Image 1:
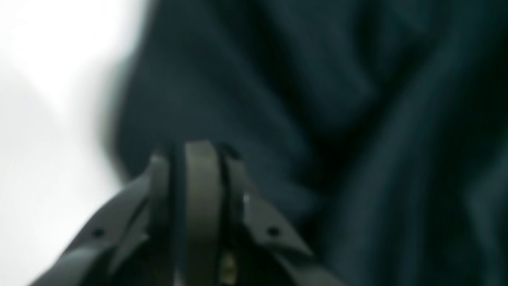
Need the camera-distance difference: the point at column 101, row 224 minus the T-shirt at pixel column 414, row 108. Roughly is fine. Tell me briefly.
Just about -14 centimeters.
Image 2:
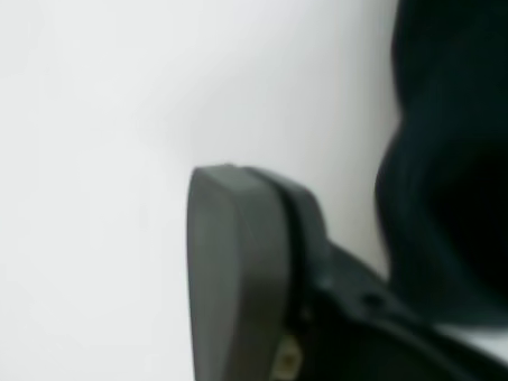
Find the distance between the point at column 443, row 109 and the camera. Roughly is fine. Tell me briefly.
It's roughly 19 centimeters from the lens.
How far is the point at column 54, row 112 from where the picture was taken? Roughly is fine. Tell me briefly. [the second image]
Approximately 21 centimeters.
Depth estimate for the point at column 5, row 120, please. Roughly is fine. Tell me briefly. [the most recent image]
21 centimeters or so.
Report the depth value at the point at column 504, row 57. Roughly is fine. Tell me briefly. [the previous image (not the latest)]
Approximately 26 centimeters.
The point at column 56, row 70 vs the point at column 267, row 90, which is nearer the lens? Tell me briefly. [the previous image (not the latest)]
Going with the point at column 56, row 70.
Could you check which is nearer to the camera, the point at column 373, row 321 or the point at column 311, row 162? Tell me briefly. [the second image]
The point at column 373, row 321 is the nearer one.
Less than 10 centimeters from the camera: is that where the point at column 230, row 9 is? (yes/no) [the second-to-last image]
no
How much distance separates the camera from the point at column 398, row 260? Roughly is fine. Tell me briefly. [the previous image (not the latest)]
It's roughly 21 centimeters from the lens.
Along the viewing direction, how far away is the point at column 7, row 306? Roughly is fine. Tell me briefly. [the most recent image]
Depth: 21 centimeters.
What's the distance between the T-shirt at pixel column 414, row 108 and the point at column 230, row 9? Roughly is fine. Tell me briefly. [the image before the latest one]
I'd say 11 centimeters.
